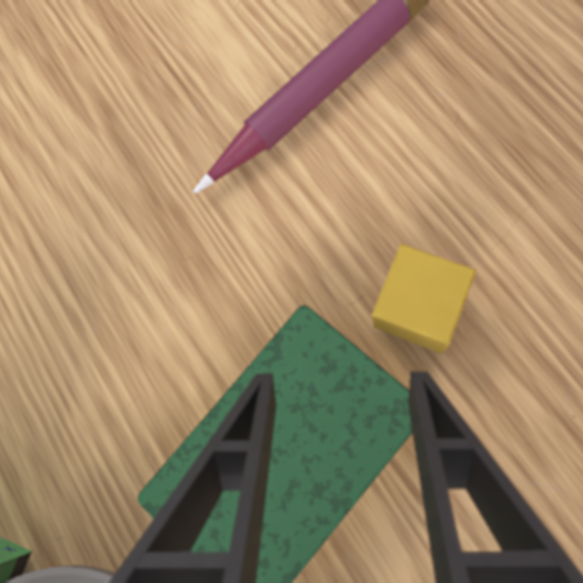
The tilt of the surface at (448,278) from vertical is 90 deg.
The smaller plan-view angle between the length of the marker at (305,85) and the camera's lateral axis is 42 deg.
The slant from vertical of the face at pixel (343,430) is 90 deg.
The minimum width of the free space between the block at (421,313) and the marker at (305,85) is 8.0 centimeters.
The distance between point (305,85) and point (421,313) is 11.9 centimeters.
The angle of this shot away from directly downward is 18 deg.
